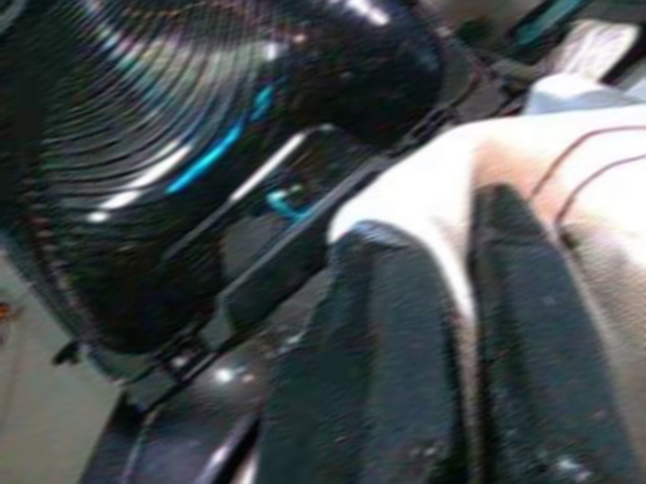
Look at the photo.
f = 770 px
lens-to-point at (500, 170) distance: 10 centimeters
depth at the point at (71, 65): 74 centimeters
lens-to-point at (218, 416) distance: 77 centimeters
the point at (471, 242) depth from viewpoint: 8 centimeters
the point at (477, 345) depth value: 7 centimeters
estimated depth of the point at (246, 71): 71 centimeters
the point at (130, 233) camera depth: 75 centimeters
